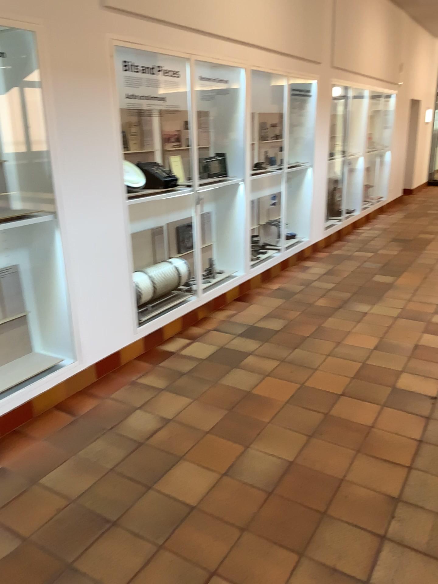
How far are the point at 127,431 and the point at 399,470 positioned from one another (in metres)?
1.43

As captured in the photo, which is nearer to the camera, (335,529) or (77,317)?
(335,529)

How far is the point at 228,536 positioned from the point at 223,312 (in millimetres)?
2560

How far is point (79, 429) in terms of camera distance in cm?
274

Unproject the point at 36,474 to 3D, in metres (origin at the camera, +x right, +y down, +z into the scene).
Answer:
(-0.89, 0.93, 2.38)

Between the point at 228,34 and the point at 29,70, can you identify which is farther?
the point at 228,34

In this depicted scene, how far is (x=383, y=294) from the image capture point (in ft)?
15.7

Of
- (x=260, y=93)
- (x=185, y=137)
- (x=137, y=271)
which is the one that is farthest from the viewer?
(x=260, y=93)

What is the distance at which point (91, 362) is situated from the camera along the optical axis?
3.26 meters

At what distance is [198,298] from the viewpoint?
4.40m

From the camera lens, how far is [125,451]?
8.32 feet

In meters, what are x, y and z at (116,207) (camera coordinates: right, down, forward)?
(-0.69, -0.53, 3.29)

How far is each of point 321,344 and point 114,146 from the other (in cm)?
208

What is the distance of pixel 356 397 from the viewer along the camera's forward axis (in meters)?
2.98

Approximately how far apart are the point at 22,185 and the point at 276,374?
203 centimetres

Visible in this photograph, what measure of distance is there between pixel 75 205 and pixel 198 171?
176 cm

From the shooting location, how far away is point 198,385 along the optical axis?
320cm

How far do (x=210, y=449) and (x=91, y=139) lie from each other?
1.97 meters

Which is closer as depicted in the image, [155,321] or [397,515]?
[397,515]

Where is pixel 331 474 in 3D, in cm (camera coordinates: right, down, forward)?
(54, 91, 233)

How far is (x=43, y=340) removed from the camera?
3301 millimetres

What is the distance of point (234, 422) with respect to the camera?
9.11 ft

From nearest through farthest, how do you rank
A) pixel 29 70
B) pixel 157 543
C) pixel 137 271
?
pixel 157 543
pixel 29 70
pixel 137 271
